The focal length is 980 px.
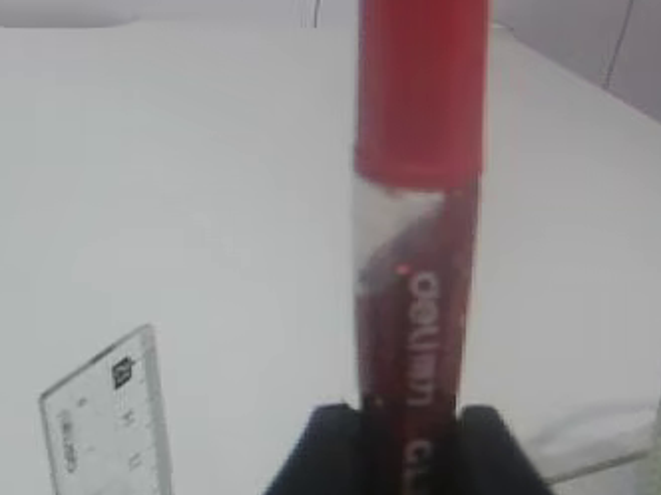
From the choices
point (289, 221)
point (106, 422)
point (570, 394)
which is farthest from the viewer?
point (289, 221)

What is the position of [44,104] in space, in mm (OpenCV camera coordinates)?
(-193, -98, 678)

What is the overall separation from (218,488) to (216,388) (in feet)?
0.20

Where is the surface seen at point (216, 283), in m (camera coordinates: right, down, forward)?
(-0.058, 0.018, 0.504)

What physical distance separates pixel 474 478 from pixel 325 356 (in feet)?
1.20

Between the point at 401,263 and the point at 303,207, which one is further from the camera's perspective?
the point at 303,207

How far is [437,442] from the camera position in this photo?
112mm

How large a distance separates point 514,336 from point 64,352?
223mm

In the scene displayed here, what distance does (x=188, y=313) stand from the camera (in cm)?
47.7

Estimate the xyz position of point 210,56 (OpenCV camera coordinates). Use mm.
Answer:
(-100, -160, 822)

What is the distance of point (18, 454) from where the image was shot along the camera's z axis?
14.89 inches

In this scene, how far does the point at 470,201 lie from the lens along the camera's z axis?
0.345 ft

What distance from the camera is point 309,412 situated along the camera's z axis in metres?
0.42

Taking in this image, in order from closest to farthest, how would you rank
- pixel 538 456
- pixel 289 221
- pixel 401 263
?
pixel 401 263
pixel 538 456
pixel 289 221

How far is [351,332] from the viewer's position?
484mm

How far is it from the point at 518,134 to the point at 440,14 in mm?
711

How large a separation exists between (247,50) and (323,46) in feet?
0.28

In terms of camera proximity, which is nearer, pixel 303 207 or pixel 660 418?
pixel 660 418

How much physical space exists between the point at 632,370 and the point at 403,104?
431mm

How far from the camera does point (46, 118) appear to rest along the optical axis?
2.147 ft

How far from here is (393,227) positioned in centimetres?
10.4

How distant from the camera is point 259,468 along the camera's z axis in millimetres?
389

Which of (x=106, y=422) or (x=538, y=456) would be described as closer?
(x=106, y=422)
